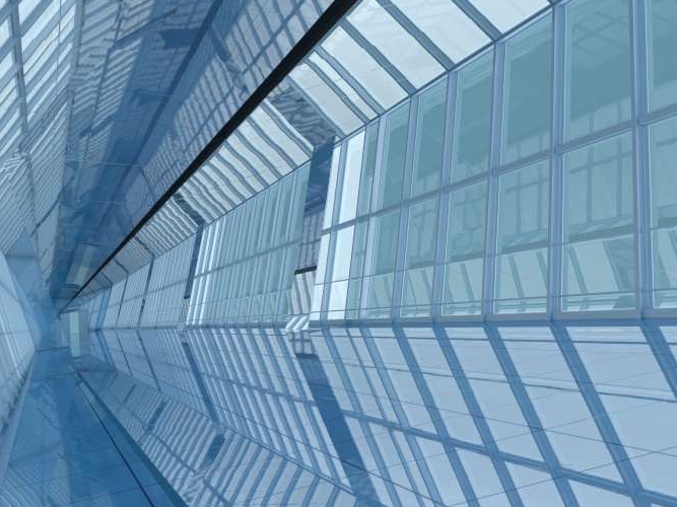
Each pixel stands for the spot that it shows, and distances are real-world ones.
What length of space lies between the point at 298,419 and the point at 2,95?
26.6 feet

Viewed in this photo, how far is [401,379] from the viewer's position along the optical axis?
8.51m

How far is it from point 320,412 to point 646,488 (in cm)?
380

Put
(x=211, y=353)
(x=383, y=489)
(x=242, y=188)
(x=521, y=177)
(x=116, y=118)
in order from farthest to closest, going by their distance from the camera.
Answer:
(x=521, y=177) > (x=242, y=188) > (x=211, y=353) > (x=116, y=118) > (x=383, y=489)

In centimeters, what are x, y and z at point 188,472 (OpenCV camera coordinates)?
(-87, 120, 567)

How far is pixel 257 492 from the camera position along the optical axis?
480 centimetres

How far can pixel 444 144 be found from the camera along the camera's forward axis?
656 inches

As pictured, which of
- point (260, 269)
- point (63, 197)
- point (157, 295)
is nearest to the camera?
point (63, 197)

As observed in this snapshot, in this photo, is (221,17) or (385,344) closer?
(221,17)

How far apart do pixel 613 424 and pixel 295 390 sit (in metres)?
4.45

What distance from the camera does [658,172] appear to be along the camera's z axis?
137 ft

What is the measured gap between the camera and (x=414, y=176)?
129ft

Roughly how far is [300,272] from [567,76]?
2475cm

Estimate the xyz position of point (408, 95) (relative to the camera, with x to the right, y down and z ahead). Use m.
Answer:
(1.52, -3.28, 18.57)

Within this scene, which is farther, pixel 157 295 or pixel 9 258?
pixel 157 295

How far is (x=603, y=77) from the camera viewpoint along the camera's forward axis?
138 ft

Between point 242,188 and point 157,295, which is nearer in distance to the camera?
point 242,188

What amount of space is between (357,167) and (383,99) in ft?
11.1

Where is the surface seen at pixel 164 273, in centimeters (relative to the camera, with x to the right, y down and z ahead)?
(-1090, 109, 5727)

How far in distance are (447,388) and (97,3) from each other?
5.04m

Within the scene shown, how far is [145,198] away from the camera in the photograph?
22727 millimetres

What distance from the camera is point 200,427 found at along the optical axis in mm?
7538

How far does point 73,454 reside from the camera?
23.6ft
